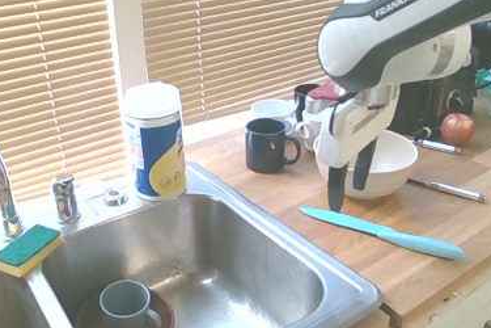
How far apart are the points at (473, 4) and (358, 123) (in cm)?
29.2
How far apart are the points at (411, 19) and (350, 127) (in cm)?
22.3
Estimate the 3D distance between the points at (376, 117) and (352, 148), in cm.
7.8
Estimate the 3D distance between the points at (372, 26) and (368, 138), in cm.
26.4
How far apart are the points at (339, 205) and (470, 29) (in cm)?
30.1
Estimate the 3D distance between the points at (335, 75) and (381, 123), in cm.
24.3
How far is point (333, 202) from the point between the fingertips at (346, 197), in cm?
5.1
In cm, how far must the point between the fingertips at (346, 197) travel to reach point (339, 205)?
5.2
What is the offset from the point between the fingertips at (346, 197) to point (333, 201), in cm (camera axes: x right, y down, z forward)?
-3.2, 0.0, -4.1
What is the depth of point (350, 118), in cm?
67.8
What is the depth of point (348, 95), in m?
0.690
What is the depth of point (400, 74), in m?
0.576
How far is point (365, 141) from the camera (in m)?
0.748
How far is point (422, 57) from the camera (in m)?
0.571
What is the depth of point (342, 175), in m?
0.731
